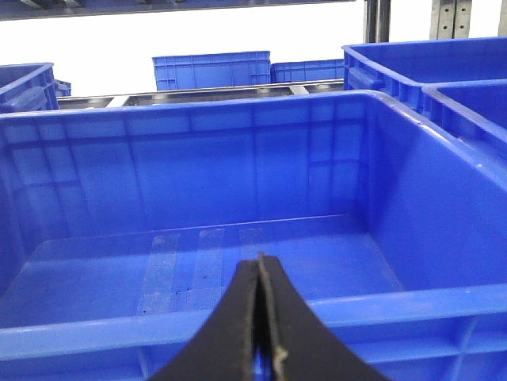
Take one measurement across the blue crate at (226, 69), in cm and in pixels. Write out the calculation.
Real size ≈ 36.7 cm
Edge pixels: (155, 74), (269, 67)
Apparent size = √((269 - 155)² + (74 - 67)²) = 114 px
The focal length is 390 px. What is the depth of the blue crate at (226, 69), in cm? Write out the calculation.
Depth = focal length · real size / apparent size = 390 · 36.7 / 114 = 125.6 cm
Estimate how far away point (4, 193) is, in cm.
40.4
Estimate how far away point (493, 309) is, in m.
0.15
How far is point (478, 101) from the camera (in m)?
0.44
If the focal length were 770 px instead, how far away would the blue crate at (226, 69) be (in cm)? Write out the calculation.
Depth = focal length · real size / apparent size = 770 · 36.7 / 114 = 247.9 cm
